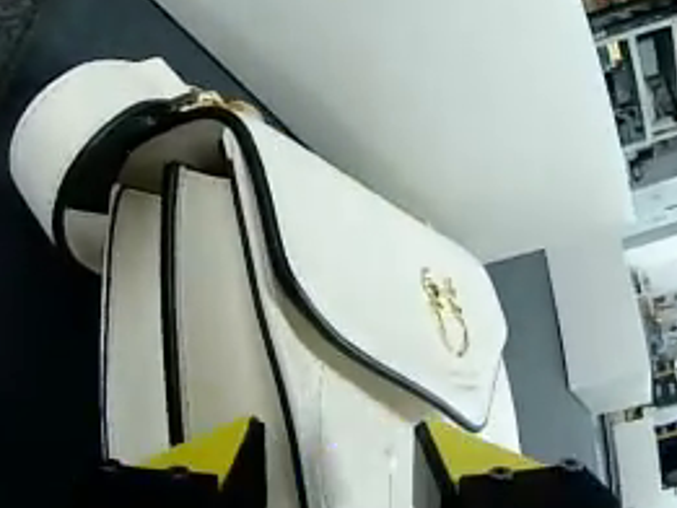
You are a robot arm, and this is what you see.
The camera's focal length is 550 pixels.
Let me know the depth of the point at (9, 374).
The point at (9, 374) sits about 4.6 inches away.

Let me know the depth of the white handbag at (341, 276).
The white handbag at (341, 276) sits about 4.8 inches away.

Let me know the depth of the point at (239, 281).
The point at (239, 281) sits about 4.7 inches away.

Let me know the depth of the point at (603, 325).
The point at (603, 325) sits about 34.1 inches away.

